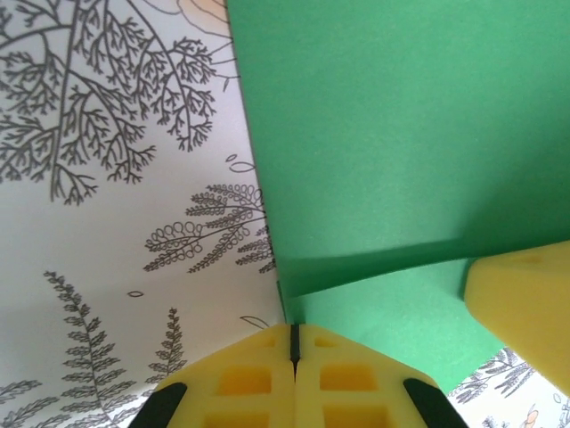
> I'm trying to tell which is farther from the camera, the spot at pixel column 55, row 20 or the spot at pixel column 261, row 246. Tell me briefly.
Farther: the spot at pixel column 261, row 246
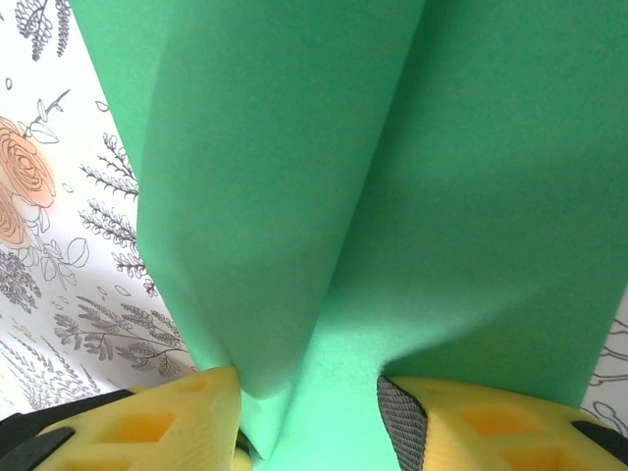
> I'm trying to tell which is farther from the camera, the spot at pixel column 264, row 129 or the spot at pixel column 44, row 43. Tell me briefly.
Farther: the spot at pixel column 44, row 43
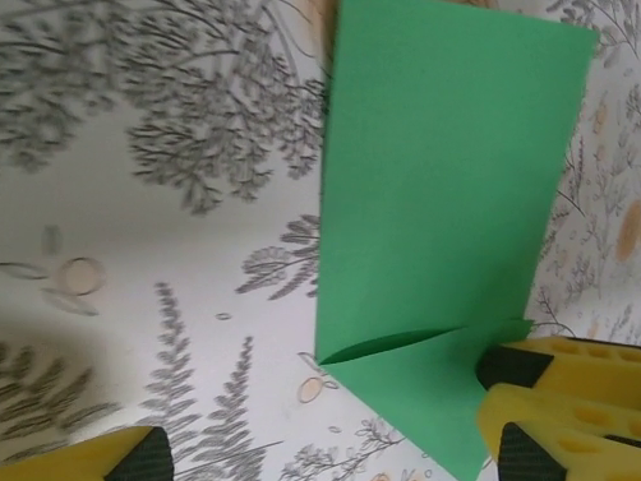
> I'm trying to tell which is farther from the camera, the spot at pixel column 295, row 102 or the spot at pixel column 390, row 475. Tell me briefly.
Farther: the spot at pixel column 390, row 475
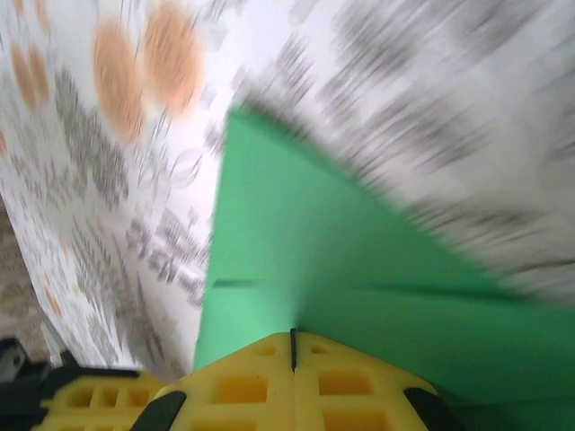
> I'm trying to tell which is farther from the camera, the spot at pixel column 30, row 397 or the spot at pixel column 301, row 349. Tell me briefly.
Farther: the spot at pixel column 30, row 397
